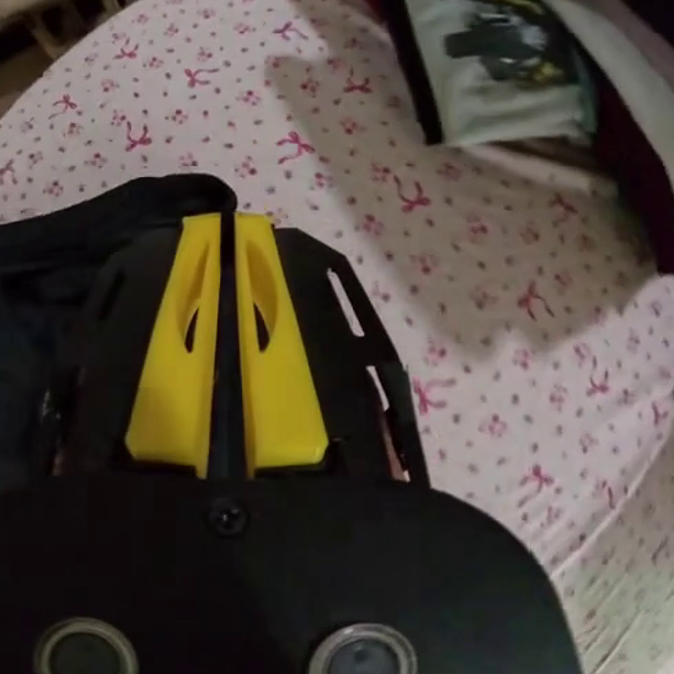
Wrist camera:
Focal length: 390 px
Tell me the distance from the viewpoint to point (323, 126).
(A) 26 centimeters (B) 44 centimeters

A

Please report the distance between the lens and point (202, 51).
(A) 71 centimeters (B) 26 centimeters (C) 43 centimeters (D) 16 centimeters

B

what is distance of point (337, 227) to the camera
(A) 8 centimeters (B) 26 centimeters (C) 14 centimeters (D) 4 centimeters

B

